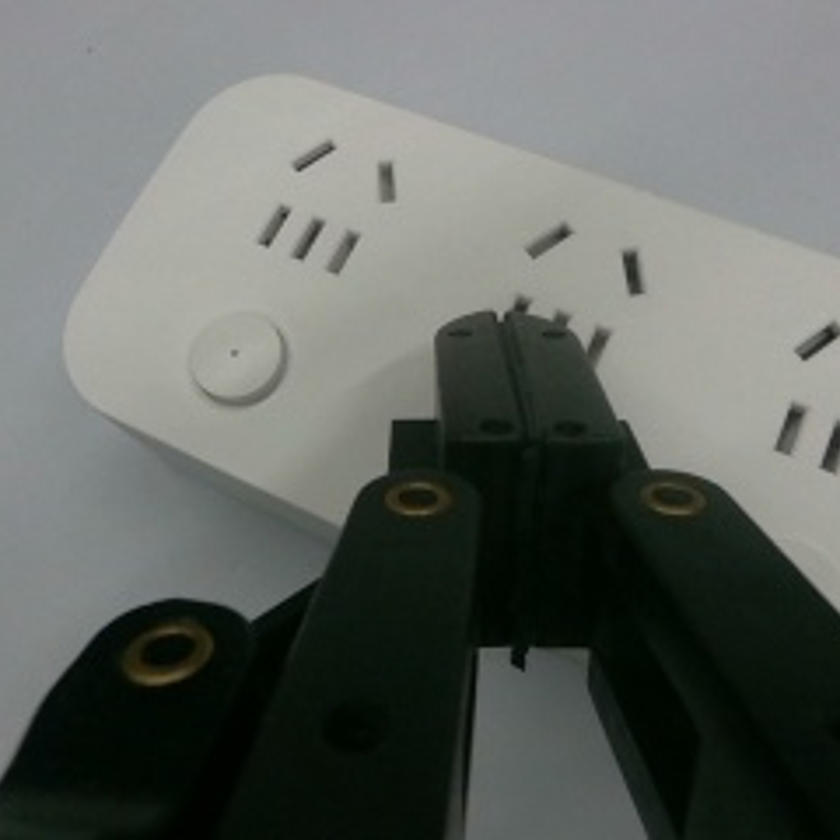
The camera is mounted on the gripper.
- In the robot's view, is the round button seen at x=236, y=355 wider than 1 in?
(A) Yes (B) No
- B
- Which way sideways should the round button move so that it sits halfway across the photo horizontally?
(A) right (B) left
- A
